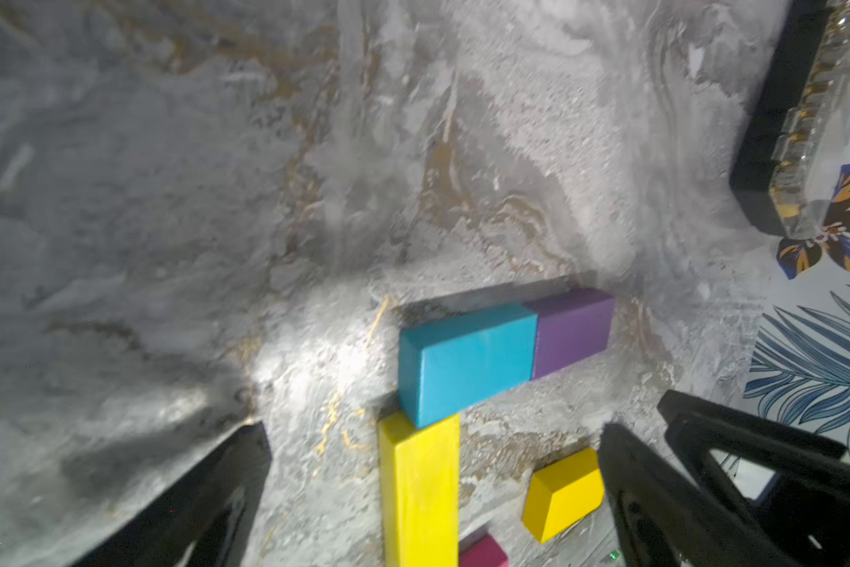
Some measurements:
[request] Do you need to move left to be aligned with the teal block at <467, 364>?
1. No
2. Yes
[reply] 1.
[request] Along the direction of approach, how far does the teal block at <467, 364> lie ahead of the tips?
1. 7 centimetres
2. 13 centimetres
3. 4 centimetres
4. 2 centimetres
[reply] 3.
